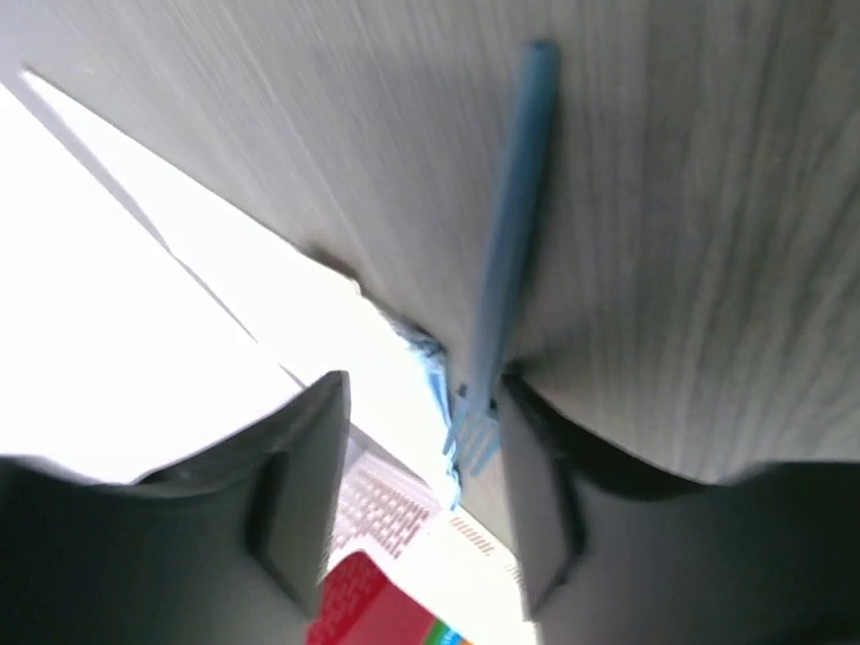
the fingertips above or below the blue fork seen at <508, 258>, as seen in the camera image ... below
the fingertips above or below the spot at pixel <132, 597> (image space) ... above
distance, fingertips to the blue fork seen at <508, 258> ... 0.061 metres
